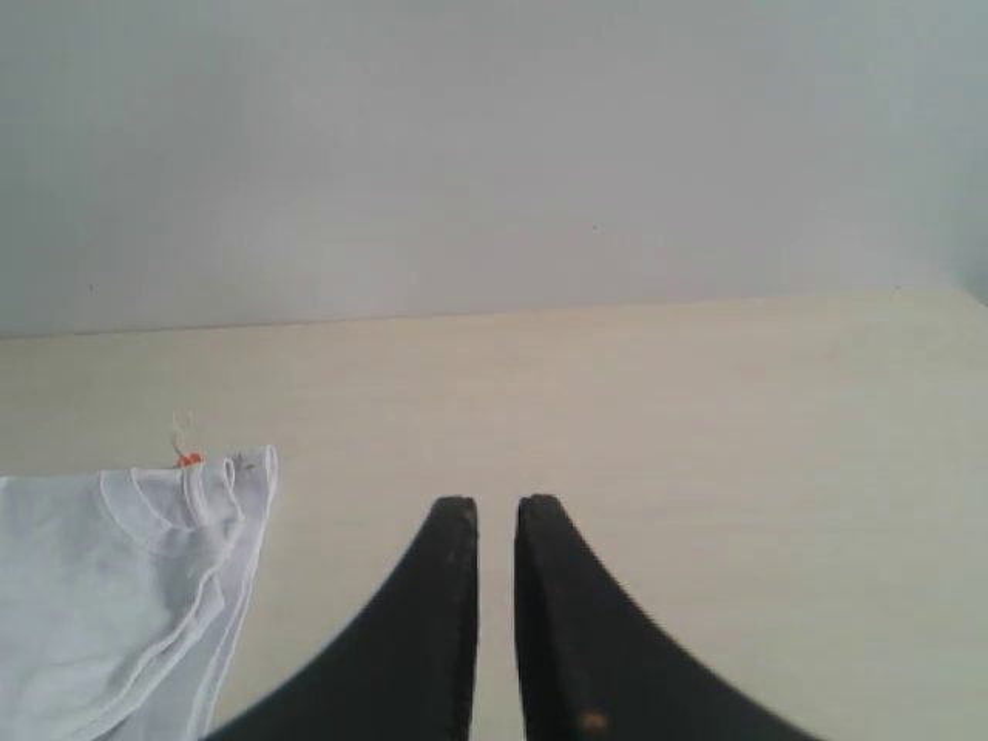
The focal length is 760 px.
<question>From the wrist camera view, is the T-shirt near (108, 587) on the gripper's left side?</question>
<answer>Yes.</answer>
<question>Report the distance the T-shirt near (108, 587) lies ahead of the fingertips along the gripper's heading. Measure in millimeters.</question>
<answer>About 250mm.</answer>
